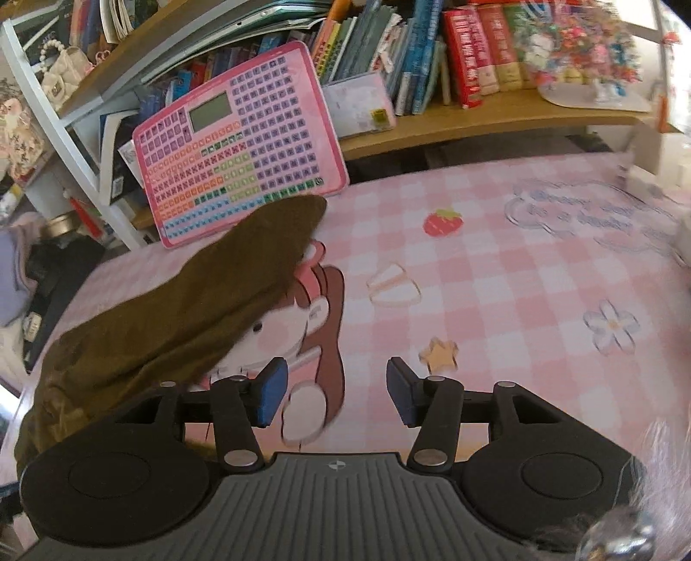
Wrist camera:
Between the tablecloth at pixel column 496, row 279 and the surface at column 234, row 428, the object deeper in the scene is the tablecloth at pixel column 496, row 279.
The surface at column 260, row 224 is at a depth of 31 cm.
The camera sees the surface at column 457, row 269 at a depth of 24 cm.
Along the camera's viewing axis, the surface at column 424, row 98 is 37 cm out.
